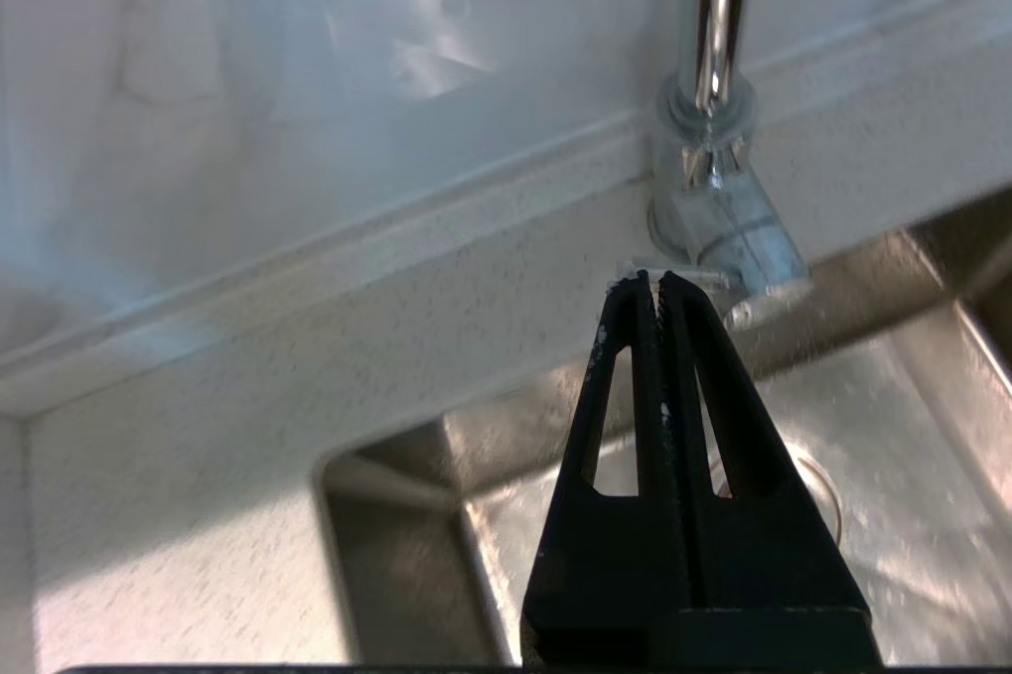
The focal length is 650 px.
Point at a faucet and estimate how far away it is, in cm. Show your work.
Position in the image: (715, 225)
Edge pixels: (682, 9), (739, 303)
Apparent size = √((739 − 682)² + (303 − 9)²) = 299 px
Real size ≈ 12.9 cm
Distance from the camera = focal length × real size ÷ apparent size = 650 × 12.9 ÷ 299 = 28.0 cm
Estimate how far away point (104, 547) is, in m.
0.356
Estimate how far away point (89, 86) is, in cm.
22.9
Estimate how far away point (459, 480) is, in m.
0.505
